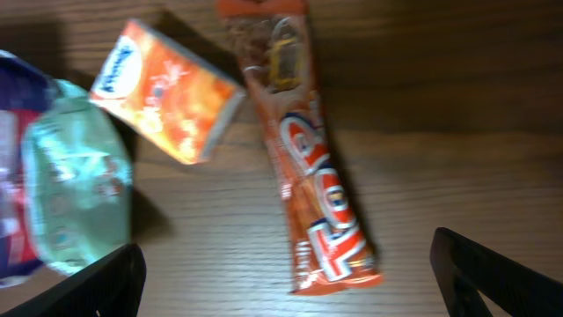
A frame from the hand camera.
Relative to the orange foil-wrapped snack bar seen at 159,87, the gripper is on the right.
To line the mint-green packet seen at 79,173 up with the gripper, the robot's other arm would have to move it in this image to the right.
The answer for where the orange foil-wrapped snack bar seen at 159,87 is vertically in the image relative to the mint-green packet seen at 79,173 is up.
